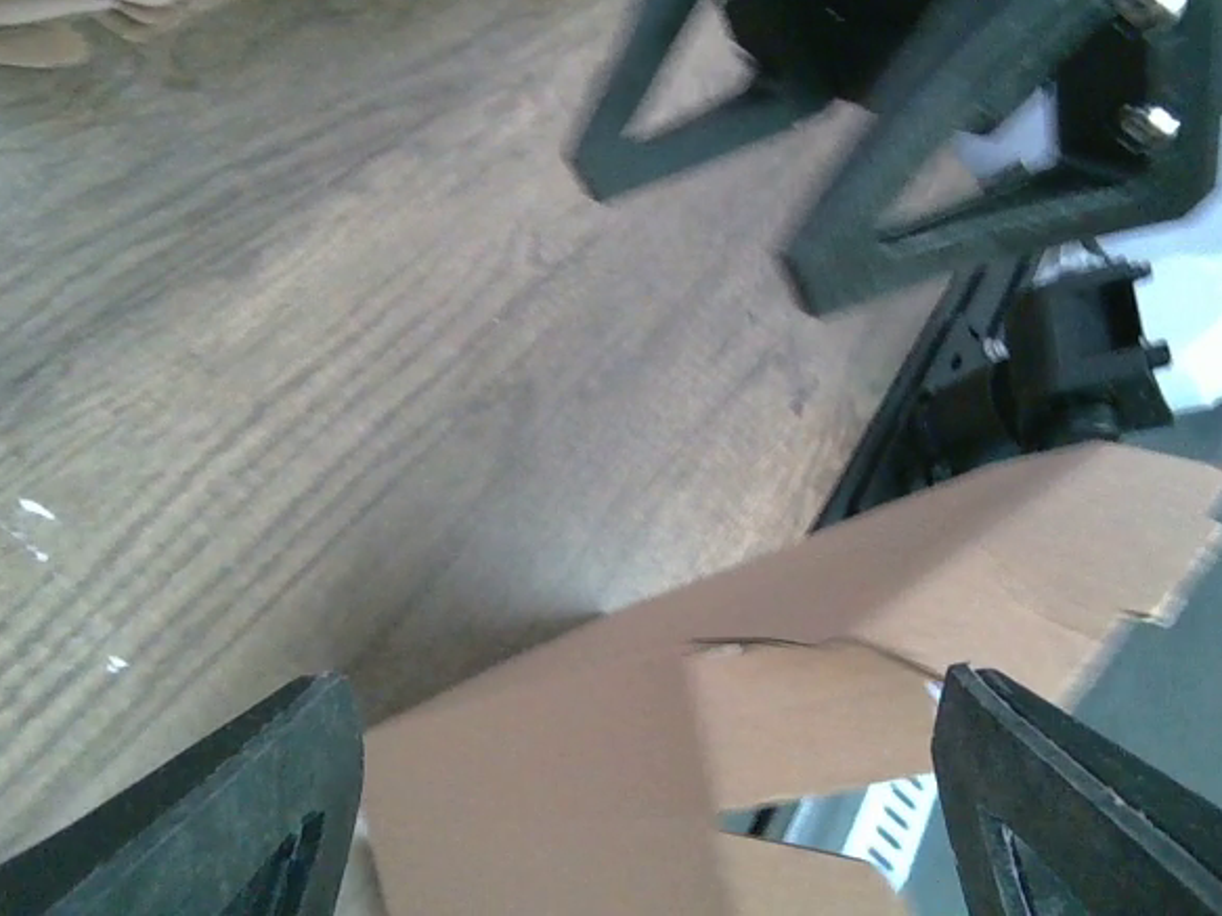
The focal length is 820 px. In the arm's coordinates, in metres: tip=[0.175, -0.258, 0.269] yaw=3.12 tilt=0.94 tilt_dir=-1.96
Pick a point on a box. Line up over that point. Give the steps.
Box: pixel (566, 780)
Where the gripper would land: (343, 766)
Gap right in the picture ~ 0.028 m
Gap up in the picture ~ -0.005 m
Picture right, in the arm's axes = (cos(yaw), sin(yaw)) = (cos(3.12), sin(3.12)) = (-1.000, 0.022)
Picture up, in the arm's axes = (-sin(yaw), cos(yaw)) = (-0.022, -1.000)
Move = gap right * picture right + gap up * picture up = 0.028 * (-1.000, 0.022) + (-0.005) * (-0.022, -1.000) = (-0.028, 0.006) m
Goal = tip + move = (0.175, -0.258) + (-0.028, 0.006) = (0.147, -0.252) m
Distance to move = sqrt((-0.028)**2 + 0.006**2) = 0.029 m
Lined up before moving (within 0.02 m)? 0.029 >= 0.02, so no
